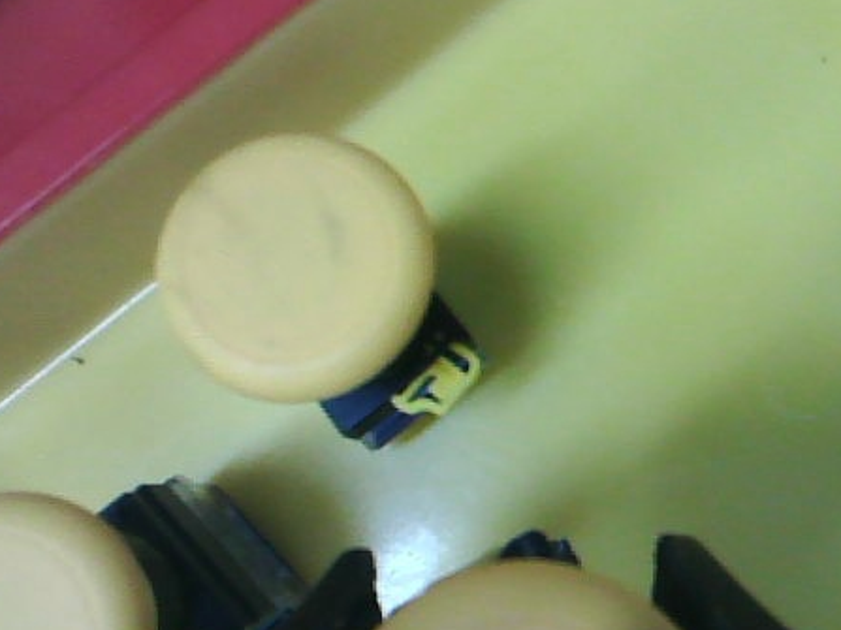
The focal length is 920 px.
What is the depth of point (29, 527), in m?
0.121
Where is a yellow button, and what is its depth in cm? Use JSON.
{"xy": [296, 258], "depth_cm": 12.7}
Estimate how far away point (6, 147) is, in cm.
21.3
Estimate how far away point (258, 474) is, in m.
0.198
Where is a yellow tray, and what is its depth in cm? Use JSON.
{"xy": [772, 196], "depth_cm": 20.0}
